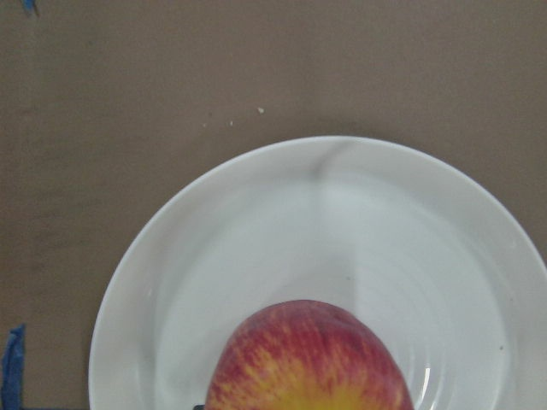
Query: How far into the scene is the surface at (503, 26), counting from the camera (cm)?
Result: around 17.0 centimeters
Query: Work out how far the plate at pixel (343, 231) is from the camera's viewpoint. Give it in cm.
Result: around 16.4 centimeters
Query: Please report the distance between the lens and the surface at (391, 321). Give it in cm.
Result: around 16.5 centimeters
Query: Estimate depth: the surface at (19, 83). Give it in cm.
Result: around 16.4 centimeters
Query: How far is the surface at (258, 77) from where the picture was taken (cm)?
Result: around 16.7 centimeters
